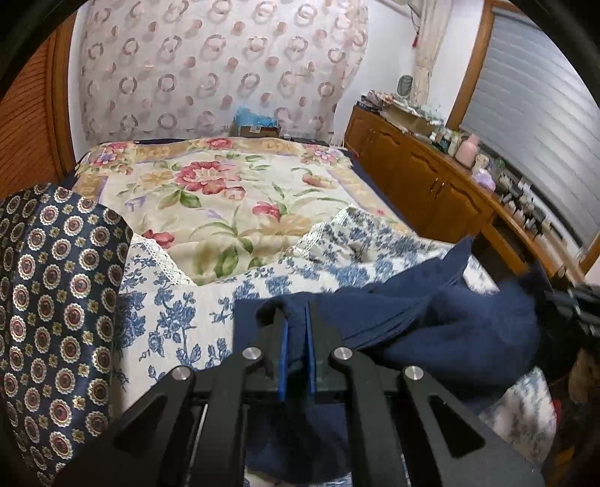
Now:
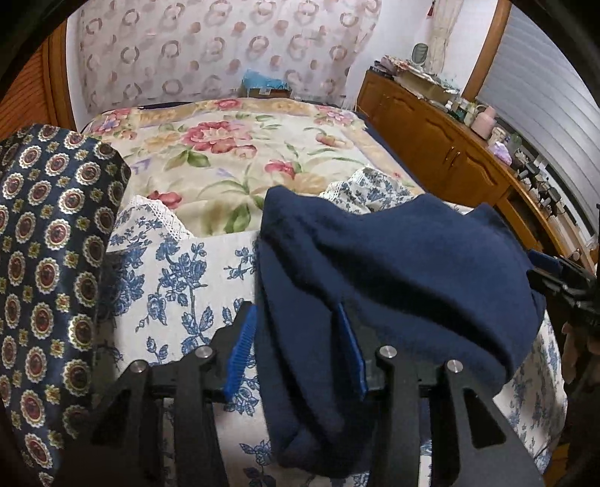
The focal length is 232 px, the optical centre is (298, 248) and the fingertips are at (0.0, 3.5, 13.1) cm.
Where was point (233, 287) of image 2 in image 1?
[216, 329]
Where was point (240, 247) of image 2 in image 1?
[222, 297]
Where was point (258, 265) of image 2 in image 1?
[237, 312]
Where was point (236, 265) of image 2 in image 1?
[219, 312]
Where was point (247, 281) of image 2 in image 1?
[227, 324]
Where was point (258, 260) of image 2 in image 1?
[237, 307]
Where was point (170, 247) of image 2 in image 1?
[165, 294]
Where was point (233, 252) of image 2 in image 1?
[217, 300]
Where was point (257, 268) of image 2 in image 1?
[236, 314]
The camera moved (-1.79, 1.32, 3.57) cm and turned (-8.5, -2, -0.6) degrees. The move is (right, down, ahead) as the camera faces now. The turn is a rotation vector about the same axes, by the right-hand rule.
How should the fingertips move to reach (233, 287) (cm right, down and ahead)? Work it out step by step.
Match in image 1: (216, 329)
Lens distortion: small
With the camera's turn undone = (216, 329) rotated by (8.5, 2, 0.6) degrees = (227, 291)
Disparity in x = 227 - 233 = -6 px, too small to triangulate
Estimated depth ≈ 13.7 cm
Right of the camera ≈ -4.0 cm
Down from the camera ≈ 2.4 cm
From the fingertips = (right, down, depth) - fingertips = (-4.0, 2.4, 13.7) - (0.0, 3.5, 13.1) = (-4.0, -1.1, 0.6) cm
If I closed now, would that point be between the fingertips? maybe
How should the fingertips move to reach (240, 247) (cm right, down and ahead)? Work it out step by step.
Match in image 1: (222, 297)
Lens distortion: too large to triangulate
Estimated depth ≈ 15.5 cm
Right of the camera = (x - centre x) * depth / focal length = (240 - 298) * 15.5 / 232 = -3.9 cm
Down from the camera = (y - centre y) * depth / focal length = (247 - 248) * 15.5 / 232 = -0.1 cm
From the fingertips = (right, down, depth) - fingertips = (-3.9, -0.1, 15.5) - (0.0, 3.5, 13.1) = (-3.9, -3.6, 2.4) cm
If I closed now, would that point be between the fingertips? no
